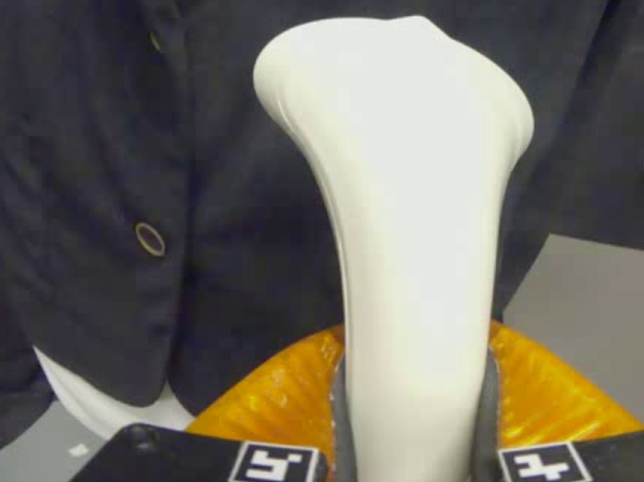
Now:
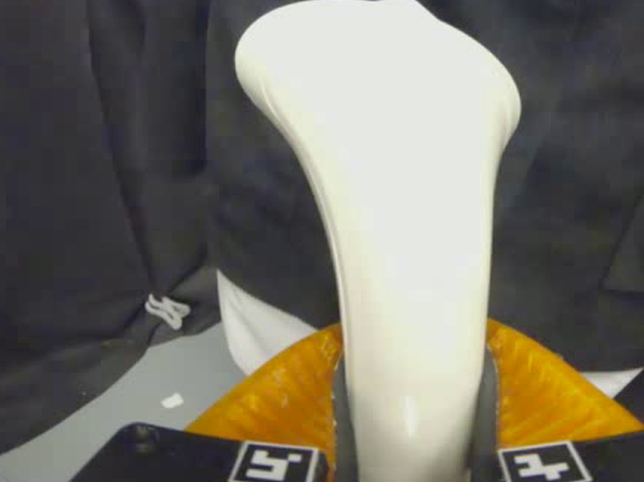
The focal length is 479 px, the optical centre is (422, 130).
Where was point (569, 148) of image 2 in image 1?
[184, 262]
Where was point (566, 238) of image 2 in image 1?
[211, 337]
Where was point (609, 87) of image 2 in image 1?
[199, 212]
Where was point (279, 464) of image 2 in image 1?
on the gripper
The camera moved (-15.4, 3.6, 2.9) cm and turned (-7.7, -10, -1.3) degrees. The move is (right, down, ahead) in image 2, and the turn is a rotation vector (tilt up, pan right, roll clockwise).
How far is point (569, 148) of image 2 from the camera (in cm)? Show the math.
In image 1: (184, 262)
Lens distortion: too large to triangulate
Depth by eye ≈ 21.6 cm
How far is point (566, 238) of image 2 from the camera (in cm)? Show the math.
In image 1: (211, 337)
Lens distortion: too large to triangulate
Depth by eye ≈ 23.2 cm
